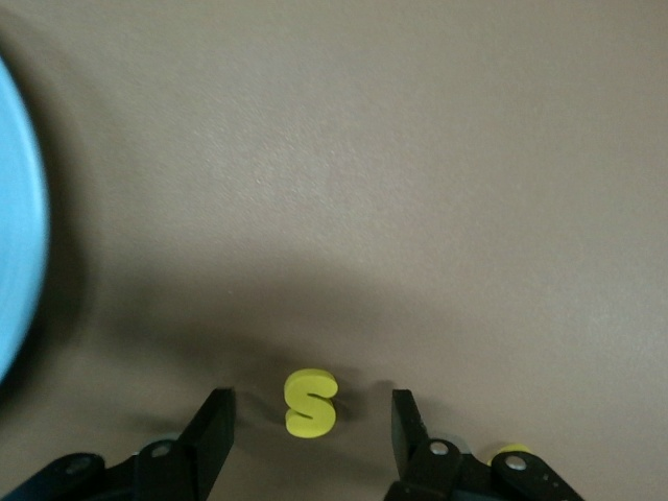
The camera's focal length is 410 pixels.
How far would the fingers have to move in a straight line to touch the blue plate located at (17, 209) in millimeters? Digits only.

124

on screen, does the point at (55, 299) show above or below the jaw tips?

above

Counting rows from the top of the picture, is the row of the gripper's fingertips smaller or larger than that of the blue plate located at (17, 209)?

larger

